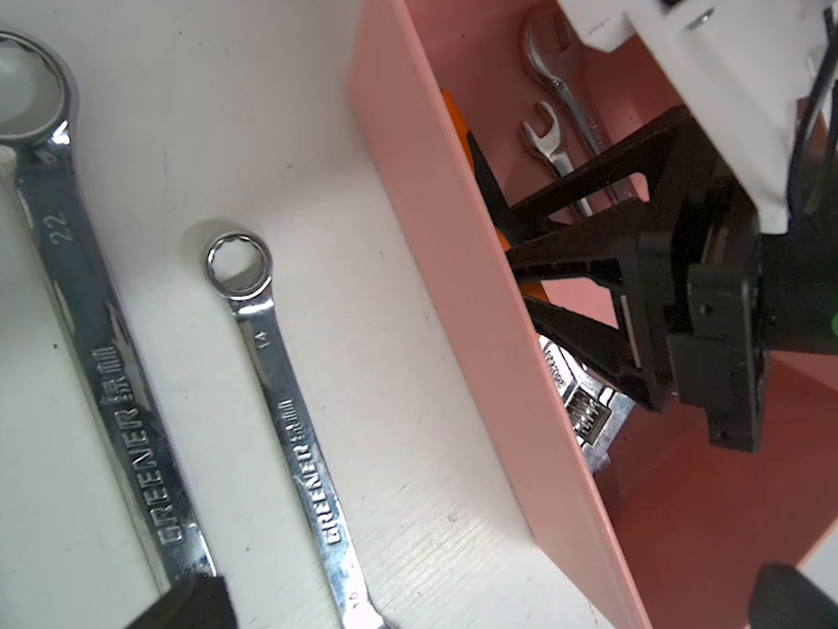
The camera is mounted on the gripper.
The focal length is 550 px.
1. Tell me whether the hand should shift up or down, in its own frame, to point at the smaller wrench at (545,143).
Up
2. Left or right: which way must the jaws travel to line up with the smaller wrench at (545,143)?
Right
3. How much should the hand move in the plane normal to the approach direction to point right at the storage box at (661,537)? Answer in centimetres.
Right 7 centimetres and down 11 centimetres
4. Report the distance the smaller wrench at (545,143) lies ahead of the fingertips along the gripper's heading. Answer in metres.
0.19 metres
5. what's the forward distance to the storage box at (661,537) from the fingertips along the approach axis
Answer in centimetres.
10 centimetres
